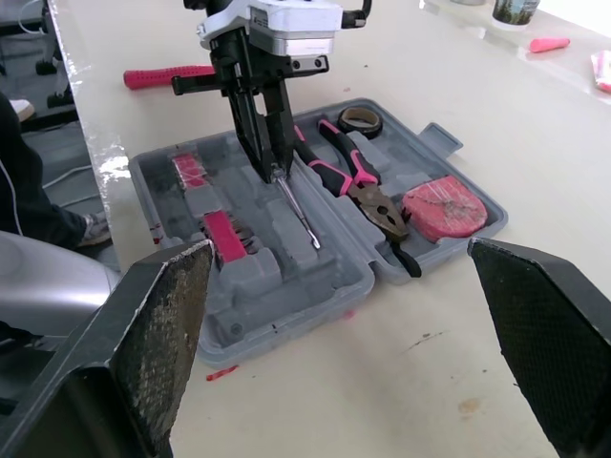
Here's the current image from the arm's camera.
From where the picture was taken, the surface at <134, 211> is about 295 mm away.
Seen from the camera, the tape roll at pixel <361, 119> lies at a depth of 376 mm.
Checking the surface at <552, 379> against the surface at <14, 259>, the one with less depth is the surface at <552, 379>.
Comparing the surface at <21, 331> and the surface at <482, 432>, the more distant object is the surface at <21, 331>.
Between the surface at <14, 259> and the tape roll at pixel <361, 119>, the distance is 363 mm.
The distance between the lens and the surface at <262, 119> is 274 mm.
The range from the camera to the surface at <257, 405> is 203 mm.
